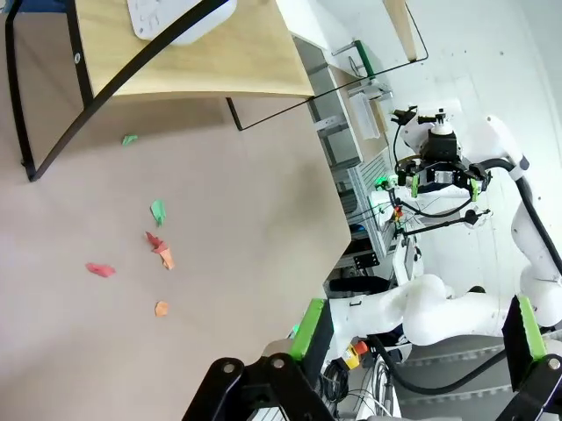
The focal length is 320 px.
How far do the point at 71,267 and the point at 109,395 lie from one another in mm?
165

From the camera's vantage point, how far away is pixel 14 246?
24.3 centimetres

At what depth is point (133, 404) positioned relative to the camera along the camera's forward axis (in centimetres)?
34.3

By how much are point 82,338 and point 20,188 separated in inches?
7.48

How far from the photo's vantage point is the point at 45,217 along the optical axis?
298 mm

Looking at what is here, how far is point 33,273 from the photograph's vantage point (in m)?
0.26

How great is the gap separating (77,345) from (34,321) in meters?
0.07

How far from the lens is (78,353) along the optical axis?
0.955 feet

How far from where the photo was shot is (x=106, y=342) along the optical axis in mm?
342

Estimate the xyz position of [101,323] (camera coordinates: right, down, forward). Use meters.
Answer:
(-0.237, 0.123, 0.344)

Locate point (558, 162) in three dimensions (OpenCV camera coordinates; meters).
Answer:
(2.214, -0.525, 1.868)

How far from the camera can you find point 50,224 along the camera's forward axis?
0.998 feet

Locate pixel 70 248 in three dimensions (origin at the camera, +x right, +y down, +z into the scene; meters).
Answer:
(-0.268, 0.027, 0.328)

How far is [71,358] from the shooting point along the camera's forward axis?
278 mm

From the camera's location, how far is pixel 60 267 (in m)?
0.30
